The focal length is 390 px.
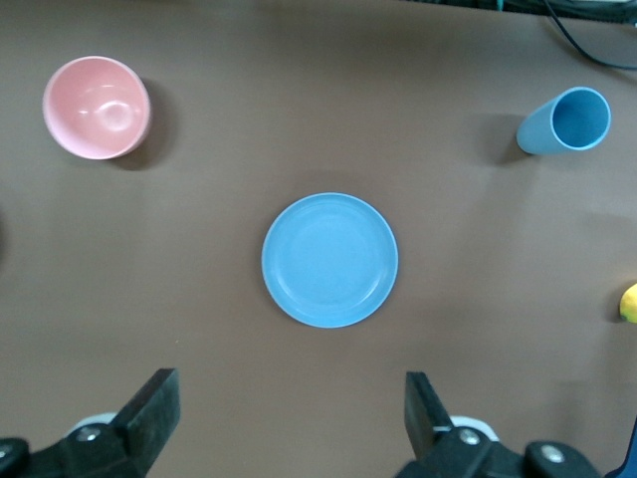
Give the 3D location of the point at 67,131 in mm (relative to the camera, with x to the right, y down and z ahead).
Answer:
(-352, -151, 528)

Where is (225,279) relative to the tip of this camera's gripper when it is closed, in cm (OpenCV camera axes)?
(-13.4, -0.1, 41.8)

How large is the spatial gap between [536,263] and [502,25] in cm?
36.7

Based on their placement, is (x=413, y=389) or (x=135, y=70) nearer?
(x=413, y=389)

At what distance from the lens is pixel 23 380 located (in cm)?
57.9

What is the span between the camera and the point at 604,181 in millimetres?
594

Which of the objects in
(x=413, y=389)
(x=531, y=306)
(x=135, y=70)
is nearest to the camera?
(x=413, y=389)

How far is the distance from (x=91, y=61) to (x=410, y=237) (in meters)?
0.51

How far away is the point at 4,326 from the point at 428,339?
0.64 meters

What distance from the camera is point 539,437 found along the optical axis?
61.1 centimetres

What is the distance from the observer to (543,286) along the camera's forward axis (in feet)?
1.97

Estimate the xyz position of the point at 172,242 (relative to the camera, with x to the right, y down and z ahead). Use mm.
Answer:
(-222, 3, 576)

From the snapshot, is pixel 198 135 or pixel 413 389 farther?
pixel 198 135

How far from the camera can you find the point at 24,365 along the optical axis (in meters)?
0.58

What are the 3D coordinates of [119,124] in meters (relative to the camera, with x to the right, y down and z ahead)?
(-0.292, -0.168, 0.556)

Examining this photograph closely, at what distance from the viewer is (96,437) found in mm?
104

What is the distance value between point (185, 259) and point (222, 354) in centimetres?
15.5

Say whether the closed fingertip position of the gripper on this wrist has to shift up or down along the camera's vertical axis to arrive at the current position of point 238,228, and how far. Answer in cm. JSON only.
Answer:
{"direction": "up", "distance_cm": 7.8}

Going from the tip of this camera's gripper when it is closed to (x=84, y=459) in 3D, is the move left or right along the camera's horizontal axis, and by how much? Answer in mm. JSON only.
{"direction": "left", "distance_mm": 48}

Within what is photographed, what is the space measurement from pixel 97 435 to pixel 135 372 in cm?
54.8

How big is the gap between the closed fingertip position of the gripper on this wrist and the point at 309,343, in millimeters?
438

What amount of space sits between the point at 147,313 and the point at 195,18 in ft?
1.46

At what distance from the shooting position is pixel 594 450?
2.019 feet

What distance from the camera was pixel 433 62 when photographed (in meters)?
0.58

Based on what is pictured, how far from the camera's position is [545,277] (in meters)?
0.60

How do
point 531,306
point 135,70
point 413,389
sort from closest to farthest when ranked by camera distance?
1. point 413,389
2. point 135,70
3. point 531,306
